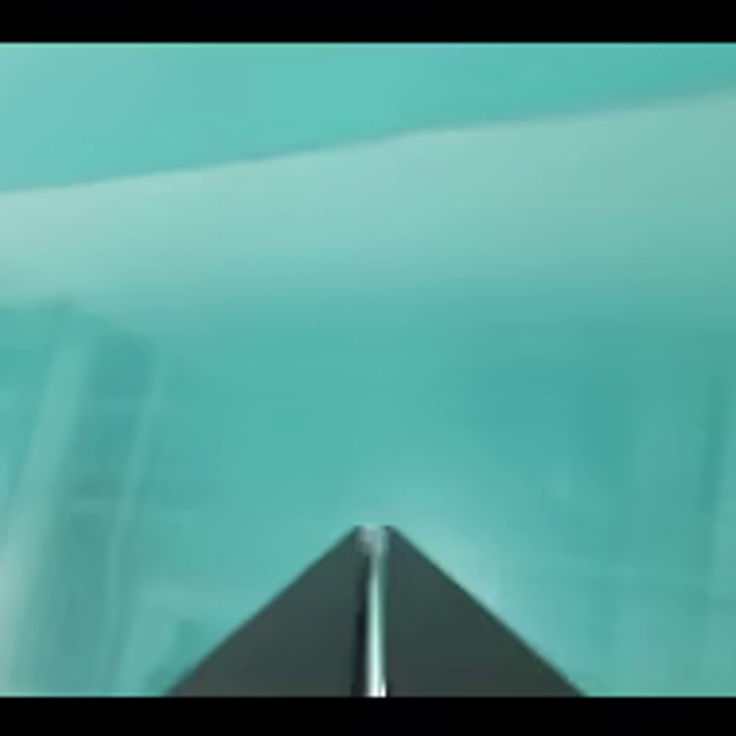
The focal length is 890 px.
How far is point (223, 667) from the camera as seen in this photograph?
0.106 meters

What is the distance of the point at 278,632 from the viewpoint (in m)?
0.117

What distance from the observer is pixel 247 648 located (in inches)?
4.43

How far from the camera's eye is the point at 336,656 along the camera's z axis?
111mm

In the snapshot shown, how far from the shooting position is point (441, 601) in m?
0.133

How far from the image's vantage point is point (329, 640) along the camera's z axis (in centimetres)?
11.6

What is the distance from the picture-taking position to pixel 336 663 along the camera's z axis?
0.109 meters
